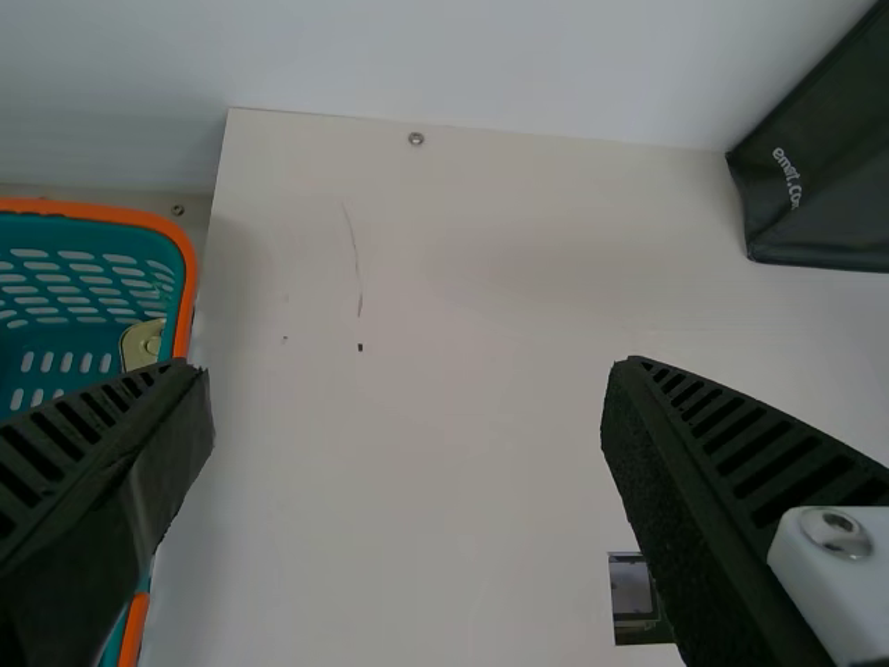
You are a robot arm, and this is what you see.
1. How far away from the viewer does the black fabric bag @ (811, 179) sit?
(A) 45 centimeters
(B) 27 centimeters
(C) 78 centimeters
(A)
